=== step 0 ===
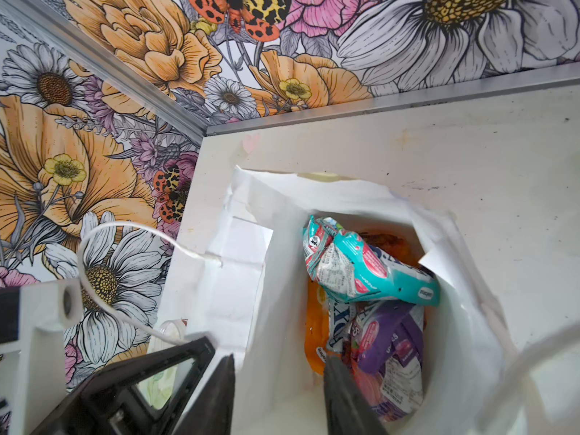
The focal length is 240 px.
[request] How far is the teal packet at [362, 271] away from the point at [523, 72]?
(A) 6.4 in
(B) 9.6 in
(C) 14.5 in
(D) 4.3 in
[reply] C
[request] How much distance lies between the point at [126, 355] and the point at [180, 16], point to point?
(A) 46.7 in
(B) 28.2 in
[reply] B
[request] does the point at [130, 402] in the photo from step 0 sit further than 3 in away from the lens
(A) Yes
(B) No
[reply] A
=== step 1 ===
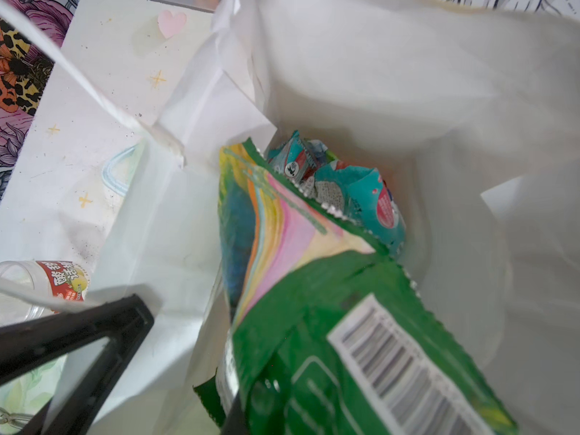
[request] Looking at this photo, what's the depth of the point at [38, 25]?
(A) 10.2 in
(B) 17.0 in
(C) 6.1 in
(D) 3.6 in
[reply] B
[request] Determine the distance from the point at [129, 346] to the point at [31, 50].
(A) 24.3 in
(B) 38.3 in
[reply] A
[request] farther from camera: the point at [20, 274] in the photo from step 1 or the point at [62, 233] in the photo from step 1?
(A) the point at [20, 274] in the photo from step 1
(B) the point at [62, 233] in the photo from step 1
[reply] B
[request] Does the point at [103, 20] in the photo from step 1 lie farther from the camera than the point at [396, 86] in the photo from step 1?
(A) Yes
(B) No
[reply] A
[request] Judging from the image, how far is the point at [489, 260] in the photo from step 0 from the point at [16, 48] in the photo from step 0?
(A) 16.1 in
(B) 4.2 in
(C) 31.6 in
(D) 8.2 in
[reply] C
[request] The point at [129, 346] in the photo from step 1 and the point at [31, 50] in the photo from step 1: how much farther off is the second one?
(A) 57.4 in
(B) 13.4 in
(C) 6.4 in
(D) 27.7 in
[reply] B
